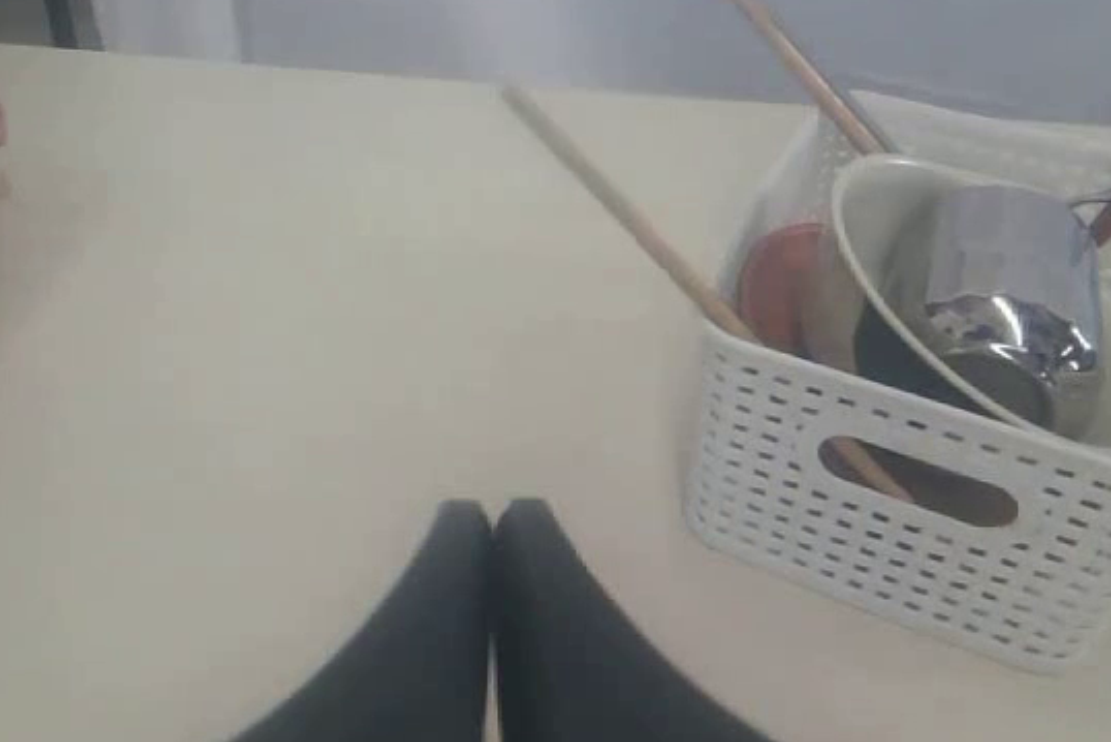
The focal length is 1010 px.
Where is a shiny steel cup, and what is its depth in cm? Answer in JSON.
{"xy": [992, 280], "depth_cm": 31.0}
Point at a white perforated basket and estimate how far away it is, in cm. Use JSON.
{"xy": [1025, 594], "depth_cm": 31.2}
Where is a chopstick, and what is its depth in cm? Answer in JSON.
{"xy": [878, 476], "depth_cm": 30.9}
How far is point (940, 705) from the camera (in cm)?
32.3
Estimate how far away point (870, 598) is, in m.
0.34
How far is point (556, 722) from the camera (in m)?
0.07
